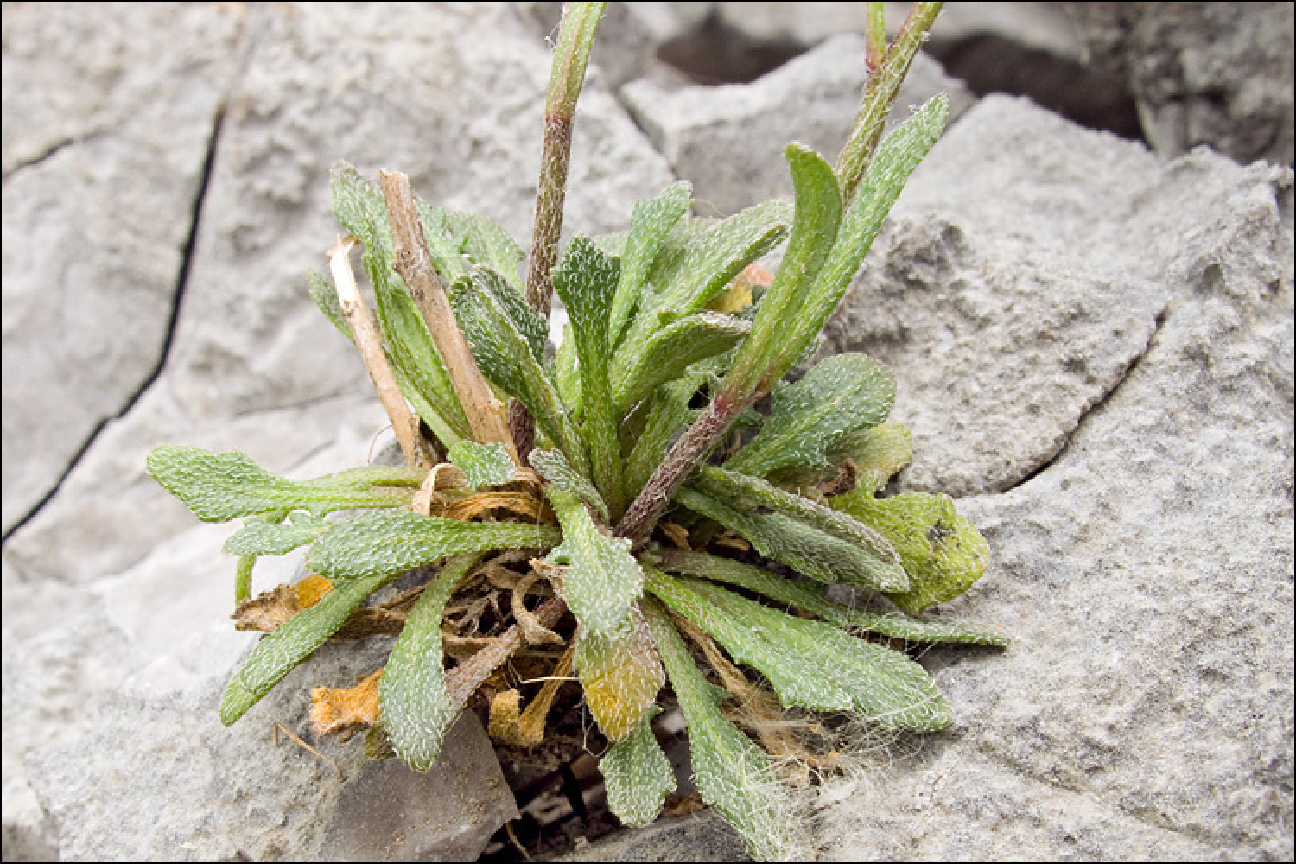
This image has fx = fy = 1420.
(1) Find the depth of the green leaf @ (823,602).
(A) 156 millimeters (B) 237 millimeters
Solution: A
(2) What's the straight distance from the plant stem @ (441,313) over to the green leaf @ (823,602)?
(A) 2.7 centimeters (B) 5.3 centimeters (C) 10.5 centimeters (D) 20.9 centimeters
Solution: B
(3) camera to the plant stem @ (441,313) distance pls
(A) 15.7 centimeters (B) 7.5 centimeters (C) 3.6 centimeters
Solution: A
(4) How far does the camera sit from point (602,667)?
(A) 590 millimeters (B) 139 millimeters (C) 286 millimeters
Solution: B
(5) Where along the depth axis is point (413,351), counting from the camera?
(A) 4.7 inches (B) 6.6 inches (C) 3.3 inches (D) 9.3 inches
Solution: B
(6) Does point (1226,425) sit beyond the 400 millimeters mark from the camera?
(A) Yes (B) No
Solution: B
